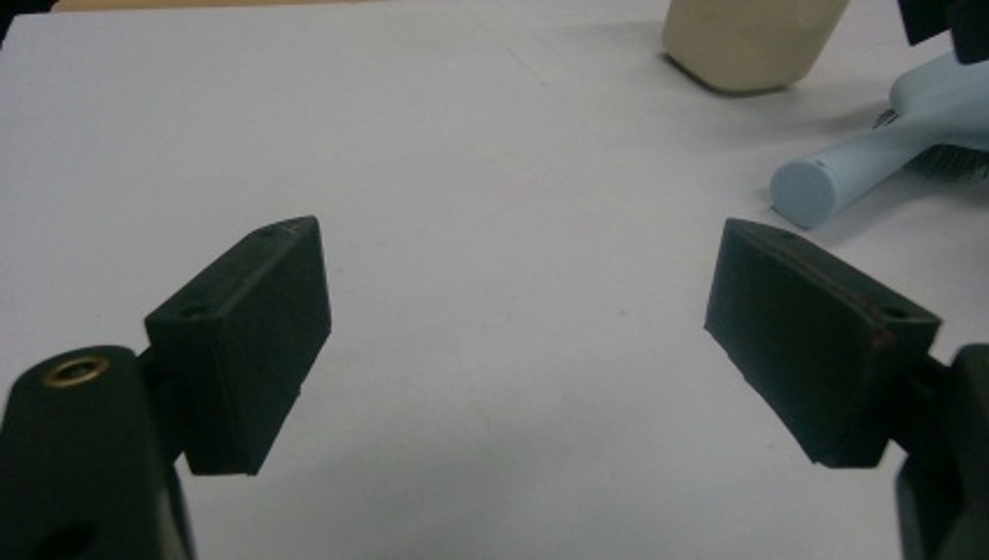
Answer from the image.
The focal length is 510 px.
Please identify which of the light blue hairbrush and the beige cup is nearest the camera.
The light blue hairbrush.
